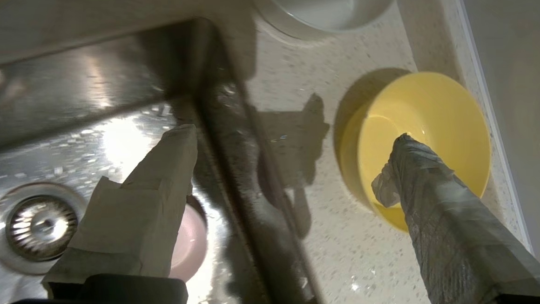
From the camera's point of view, which is nearer: the surface at x=179, y=116 or the yellow bowl at x=432, y=124? The yellow bowl at x=432, y=124.
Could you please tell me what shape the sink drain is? Round
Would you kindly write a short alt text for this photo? A gripper with tape-wrapped fingers reaches over a kitchen counter beside a metal sink.
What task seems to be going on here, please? Handling dishes at a sink
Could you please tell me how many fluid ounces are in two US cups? Two US cups equal 16 US fluid ounces.
